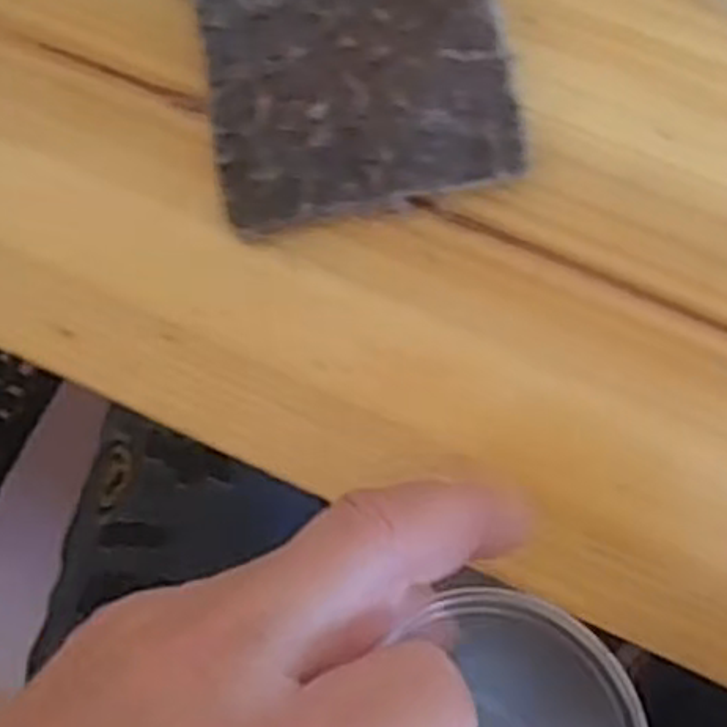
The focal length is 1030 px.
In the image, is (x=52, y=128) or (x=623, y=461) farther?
(x=52, y=128)

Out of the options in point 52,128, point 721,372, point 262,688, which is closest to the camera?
point 262,688

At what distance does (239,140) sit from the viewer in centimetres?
28.5

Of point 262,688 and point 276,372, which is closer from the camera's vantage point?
point 262,688

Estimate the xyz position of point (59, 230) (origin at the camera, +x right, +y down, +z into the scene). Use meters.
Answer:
(-0.089, -0.039, 0.303)

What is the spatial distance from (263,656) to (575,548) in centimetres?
11.9

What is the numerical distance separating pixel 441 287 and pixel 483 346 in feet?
0.067

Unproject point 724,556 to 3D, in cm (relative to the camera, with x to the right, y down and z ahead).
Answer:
(9.5, 5.1, 27.2)

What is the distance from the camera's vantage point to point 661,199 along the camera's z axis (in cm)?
28.0

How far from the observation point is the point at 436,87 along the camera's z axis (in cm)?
27.6

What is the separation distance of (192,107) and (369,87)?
55 mm

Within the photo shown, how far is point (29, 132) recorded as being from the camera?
0.307 metres

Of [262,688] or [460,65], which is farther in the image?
[460,65]

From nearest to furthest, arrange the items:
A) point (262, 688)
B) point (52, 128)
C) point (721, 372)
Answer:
point (262, 688) → point (721, 372) → point (52, 128)

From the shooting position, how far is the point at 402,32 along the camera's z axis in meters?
0.282

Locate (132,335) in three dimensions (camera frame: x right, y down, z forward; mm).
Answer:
(-65, -8, 295)

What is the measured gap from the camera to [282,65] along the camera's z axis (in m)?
0.287

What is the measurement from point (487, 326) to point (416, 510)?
0.089 meters

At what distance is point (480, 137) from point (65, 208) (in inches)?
4.83

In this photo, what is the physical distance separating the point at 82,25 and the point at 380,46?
0.093 m

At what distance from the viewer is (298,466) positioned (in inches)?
11.15

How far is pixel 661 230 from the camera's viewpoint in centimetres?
27.9

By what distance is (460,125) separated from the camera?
0.906ft
